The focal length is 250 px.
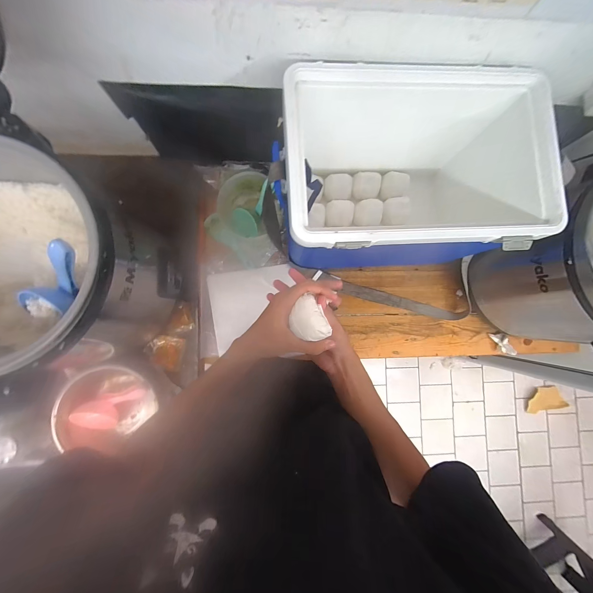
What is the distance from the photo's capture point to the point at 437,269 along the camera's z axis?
2.575 feet

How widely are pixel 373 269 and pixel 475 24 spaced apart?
0.515 meters

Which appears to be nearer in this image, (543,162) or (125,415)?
(543,162)

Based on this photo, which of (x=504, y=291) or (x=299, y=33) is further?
(x=504, y=291)

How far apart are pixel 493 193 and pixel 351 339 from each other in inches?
19.35

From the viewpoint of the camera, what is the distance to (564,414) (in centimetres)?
143.0

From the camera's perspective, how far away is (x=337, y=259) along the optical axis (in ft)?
2.312

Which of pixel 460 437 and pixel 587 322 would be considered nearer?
pixel 587 322

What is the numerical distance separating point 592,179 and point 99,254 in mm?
934

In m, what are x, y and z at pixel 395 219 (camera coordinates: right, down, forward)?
(0.282, -0.218, 0.720)

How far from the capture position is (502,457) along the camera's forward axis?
4.735 ft

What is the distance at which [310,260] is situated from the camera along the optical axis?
679 millimetres

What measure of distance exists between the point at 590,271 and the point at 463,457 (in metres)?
1.406

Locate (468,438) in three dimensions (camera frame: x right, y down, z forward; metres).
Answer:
(0.975, 0.808, 1.446)

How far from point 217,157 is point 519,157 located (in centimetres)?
70.2

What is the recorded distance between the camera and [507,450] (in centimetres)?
145.4

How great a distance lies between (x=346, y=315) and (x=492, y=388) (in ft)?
4.128

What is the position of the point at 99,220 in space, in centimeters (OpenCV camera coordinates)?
(-28.4, -11.0, 36.7)

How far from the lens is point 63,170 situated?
0.362 m

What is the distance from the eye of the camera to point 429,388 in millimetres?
1439

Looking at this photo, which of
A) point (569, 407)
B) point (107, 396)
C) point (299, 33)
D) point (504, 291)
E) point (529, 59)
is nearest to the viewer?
point (299, 33)

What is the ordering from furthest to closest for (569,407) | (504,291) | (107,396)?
(569,407) > (504,291) > (107,396)

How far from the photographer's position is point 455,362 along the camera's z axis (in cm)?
143.6
